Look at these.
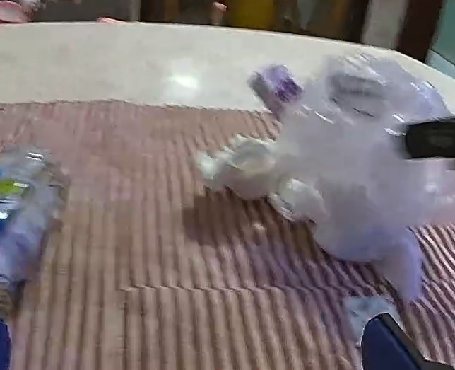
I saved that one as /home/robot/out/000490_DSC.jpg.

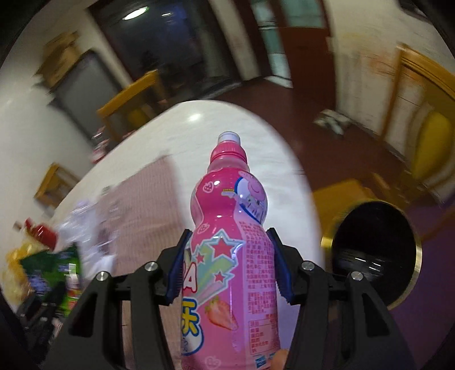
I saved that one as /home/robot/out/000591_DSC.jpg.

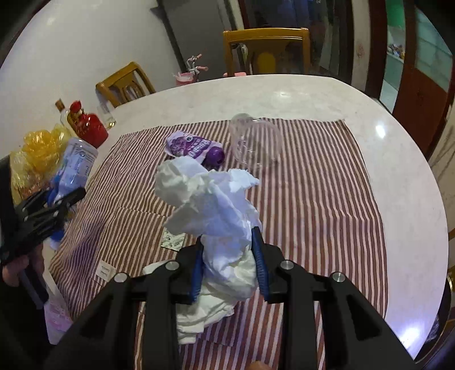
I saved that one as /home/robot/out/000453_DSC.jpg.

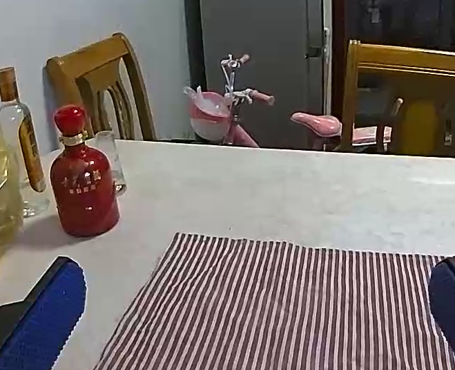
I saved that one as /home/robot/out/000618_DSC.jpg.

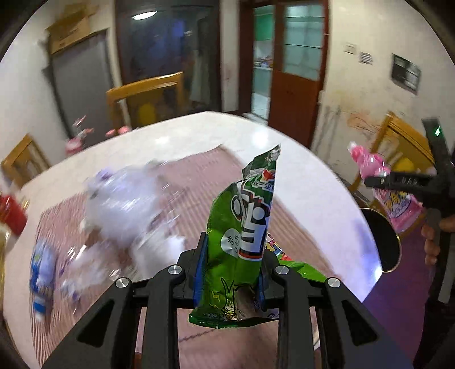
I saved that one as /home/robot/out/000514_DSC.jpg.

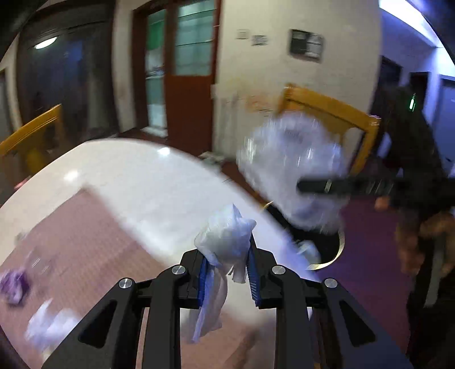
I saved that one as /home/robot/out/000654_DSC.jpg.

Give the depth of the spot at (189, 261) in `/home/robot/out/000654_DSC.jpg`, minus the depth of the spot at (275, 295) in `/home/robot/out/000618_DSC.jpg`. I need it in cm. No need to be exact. -41 cm.
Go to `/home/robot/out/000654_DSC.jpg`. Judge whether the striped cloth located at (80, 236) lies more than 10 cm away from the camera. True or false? True.
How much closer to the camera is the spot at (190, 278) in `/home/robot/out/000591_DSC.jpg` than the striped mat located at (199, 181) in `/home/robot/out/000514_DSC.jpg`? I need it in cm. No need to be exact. 29 cm.
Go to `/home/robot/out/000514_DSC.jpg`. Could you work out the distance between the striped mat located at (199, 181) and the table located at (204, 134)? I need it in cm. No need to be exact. Approximately 24 cm.
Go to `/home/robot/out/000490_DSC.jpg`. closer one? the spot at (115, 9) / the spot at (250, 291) The spot at (250, 291).
